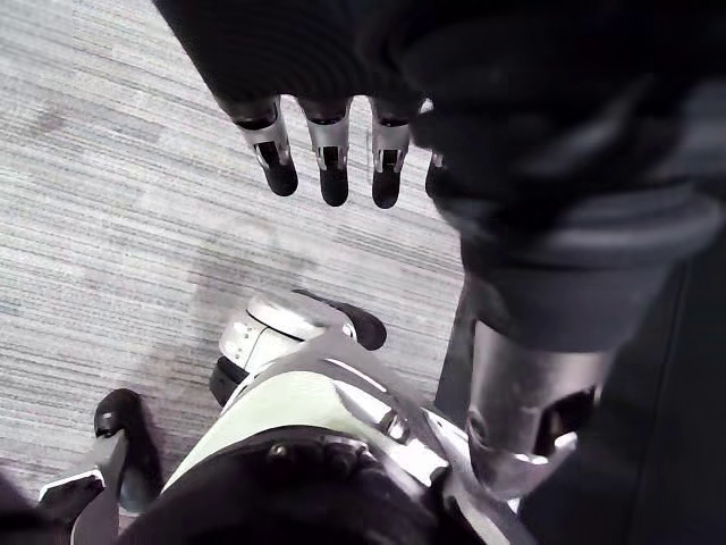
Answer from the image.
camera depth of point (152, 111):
54.8 cm.
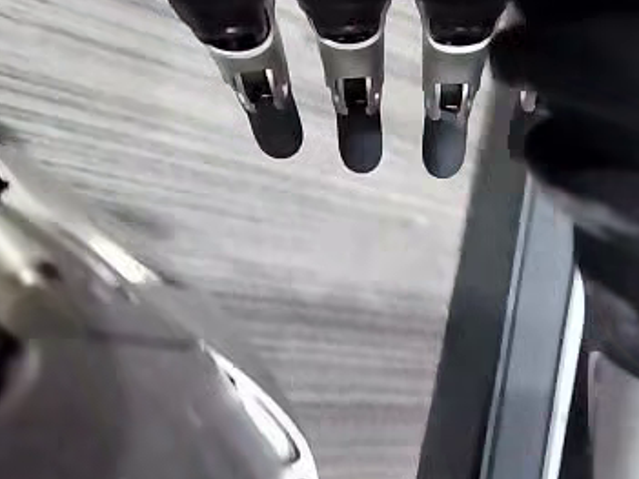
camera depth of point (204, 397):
18.7 cm.
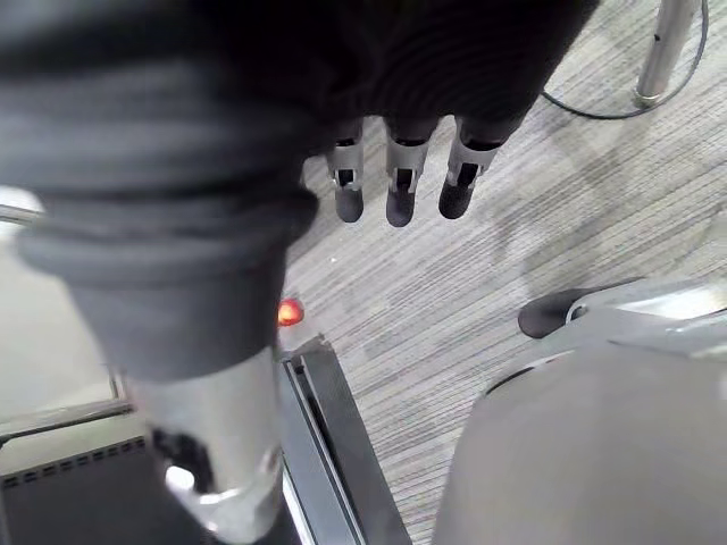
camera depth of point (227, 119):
4.7 cm.
